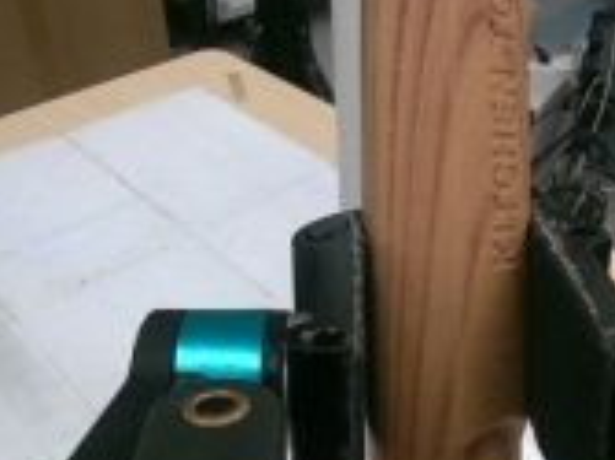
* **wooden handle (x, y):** x=447, y=82
